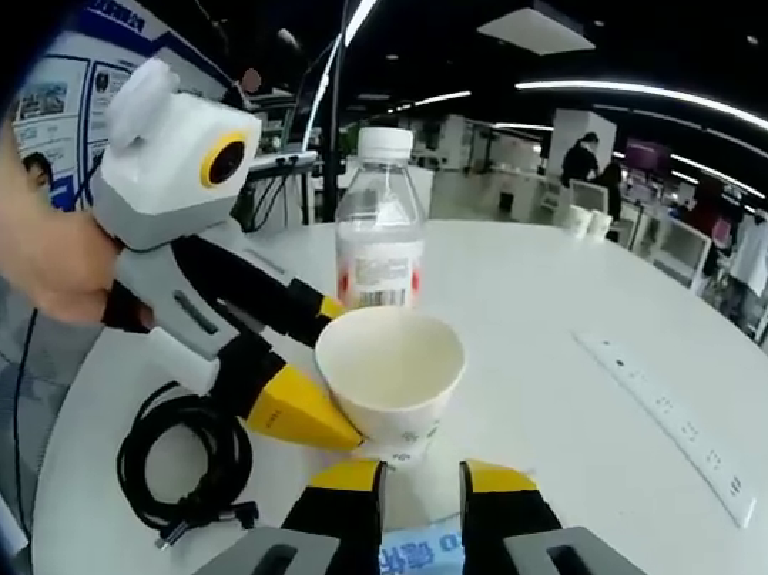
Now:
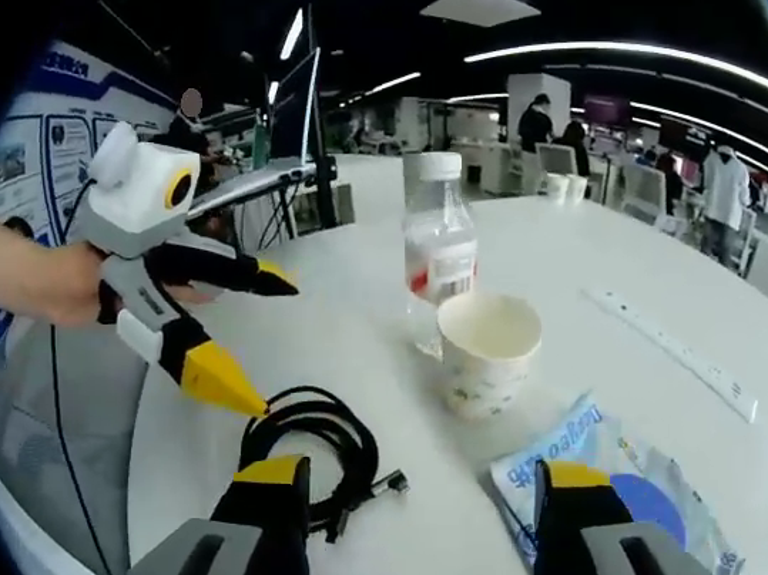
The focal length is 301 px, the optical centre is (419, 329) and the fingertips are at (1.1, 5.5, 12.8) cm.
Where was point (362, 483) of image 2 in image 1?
[213, 500]
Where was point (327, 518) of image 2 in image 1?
[168, 521]
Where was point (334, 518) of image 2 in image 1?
[172, 524]
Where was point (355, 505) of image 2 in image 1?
[200, 523]
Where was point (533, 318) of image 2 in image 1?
[455, 356]
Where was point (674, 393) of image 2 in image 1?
[658, 483]
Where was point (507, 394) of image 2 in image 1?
[402, 452]
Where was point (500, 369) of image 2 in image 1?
[380, 420]
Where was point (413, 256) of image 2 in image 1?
[339, 254]
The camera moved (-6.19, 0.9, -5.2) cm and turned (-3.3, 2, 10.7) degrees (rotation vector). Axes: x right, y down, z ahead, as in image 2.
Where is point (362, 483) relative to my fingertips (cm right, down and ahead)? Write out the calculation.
Same point in image 1: (213, 500)
Lens distortion: too large to triangulate
Depth ≈ 17.1 cm
Right of the camera ≈ -3.6 cm
Down from the camera ≈ 9.8 cm
From the fingertips = (right, down, depth) - fingertips = (-3.6, 9.8, 17.1) - (1.1, 5.5, 12.8) = (-4.7, 4.3, 4.3) cm
If I closed now, would that point be between the fingertips? no
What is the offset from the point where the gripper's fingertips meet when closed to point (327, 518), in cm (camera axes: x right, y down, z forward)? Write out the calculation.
Same point in image 1: (168, 521)
Lens distortion: too large to triangulate
Depth ≈ 15.1 cm
Right of the camera ≈ -5.6 cm
Down from the camera ≈ 11.5 cm
From the fingertips = (right, down, depth) - fingertips = (-5.6, 11.5, 15.1) - (1.1, 5.5, 12.8) = (-6.7, 6.0, 2.3) cm
If I closed now, would that point be between the fingertips? no
